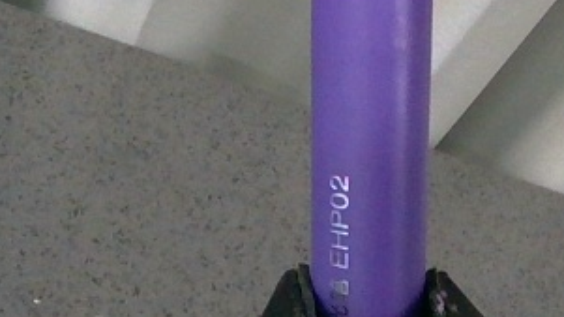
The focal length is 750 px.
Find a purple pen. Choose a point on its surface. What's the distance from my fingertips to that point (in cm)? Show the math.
Where the fingertips would meet: at (357, 301), depth ≈ 10.2 cm
Purple pen: at (373, 0), depth ≈ 8.6 cm
Forward = object depth − fingertip depth = 8.6 − 10.2 = -1.6 cm
Right of the fingertips ≈ 0.0 cm
Down from the fingertips ≈ -3.8 cm
Straight-line distance = √(forward² + right² + down²) = √((-1.6)² + 0.0² + (-3.8)²) = 4.1 cm
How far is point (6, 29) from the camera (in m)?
0.349
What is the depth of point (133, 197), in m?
0.311
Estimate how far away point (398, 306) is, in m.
0.088
